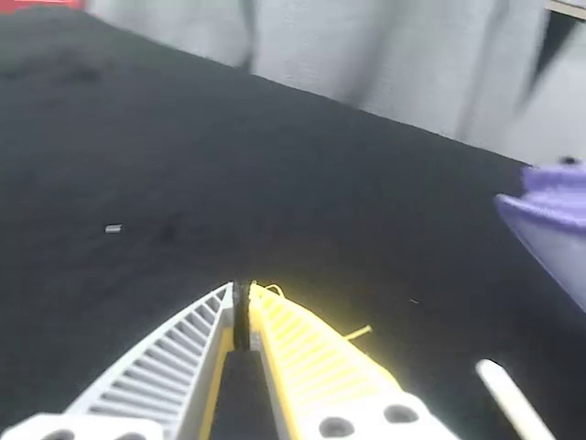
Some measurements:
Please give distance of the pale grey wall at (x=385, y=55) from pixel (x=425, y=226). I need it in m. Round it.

0.25

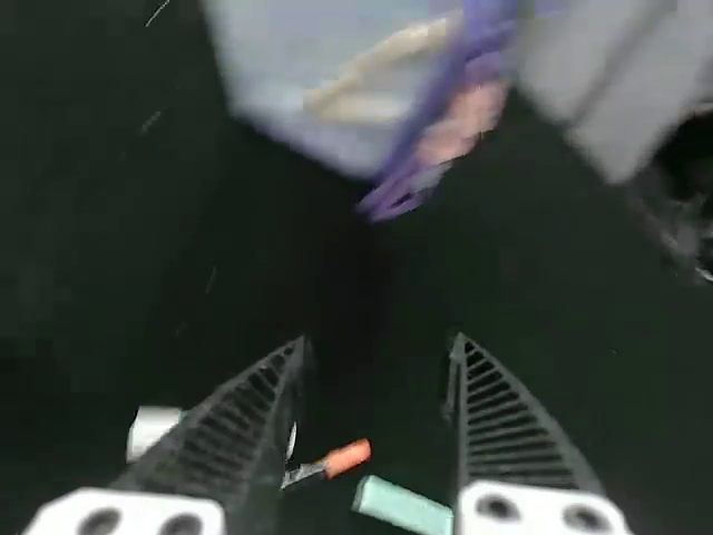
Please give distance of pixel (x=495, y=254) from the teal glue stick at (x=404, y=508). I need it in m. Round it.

0.18

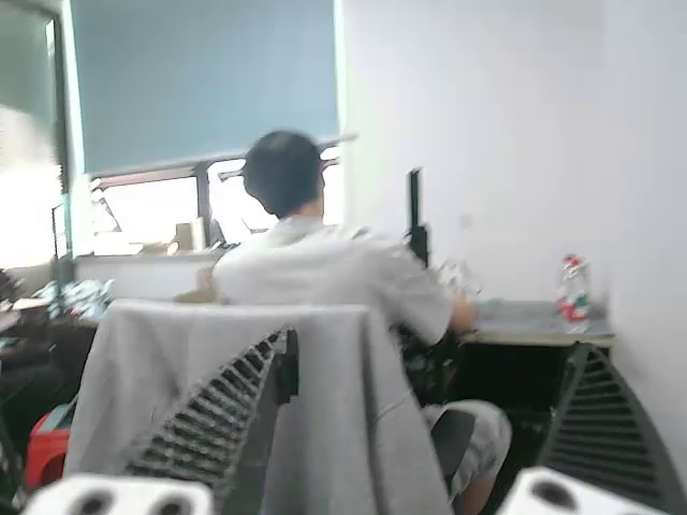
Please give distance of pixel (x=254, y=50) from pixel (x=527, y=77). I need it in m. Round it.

1.20

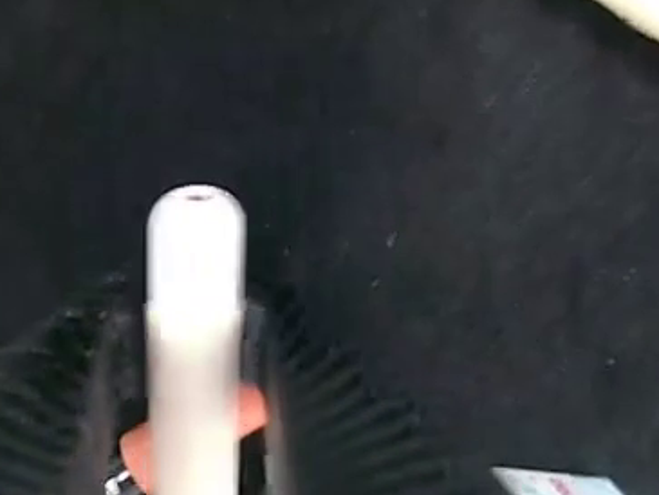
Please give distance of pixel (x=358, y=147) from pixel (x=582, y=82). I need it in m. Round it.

0.03

